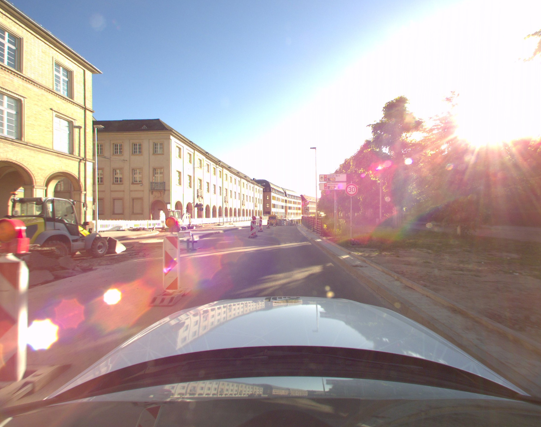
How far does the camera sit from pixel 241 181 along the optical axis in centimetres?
6538

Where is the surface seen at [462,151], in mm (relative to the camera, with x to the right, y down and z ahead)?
(10244, -3262, 11082)

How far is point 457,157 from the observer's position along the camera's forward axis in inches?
400

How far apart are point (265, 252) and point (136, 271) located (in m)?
4.60

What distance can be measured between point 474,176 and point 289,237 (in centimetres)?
1101

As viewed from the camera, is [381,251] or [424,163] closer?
[381,251]

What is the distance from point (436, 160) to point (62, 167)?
2451 centimetres

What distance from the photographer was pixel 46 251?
6.20m

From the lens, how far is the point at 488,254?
7039mm

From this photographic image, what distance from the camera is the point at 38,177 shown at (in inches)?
586

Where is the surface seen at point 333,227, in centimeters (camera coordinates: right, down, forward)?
(471, 99, 1574)

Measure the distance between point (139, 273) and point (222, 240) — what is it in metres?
7.77

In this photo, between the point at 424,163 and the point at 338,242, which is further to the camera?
the point at 424,163

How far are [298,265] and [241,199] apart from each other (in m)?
59.5

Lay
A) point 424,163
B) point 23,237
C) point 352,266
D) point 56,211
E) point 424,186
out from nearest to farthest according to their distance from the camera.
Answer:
1. point 352,266
2. point 23,237
3. point 56,211
4. point 424,163
5. point 424,186

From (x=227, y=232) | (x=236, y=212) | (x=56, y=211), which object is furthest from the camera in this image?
(x=236, y=212)

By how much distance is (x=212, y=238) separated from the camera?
581 inches

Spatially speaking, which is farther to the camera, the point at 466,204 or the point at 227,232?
the point at 227,232

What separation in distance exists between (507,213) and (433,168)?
2697 cm

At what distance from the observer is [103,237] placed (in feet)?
31.7

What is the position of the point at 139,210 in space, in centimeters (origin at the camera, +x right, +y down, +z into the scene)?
(-1831, -40, 3105)

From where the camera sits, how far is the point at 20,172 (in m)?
16.5

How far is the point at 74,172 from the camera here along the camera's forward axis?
677 inches
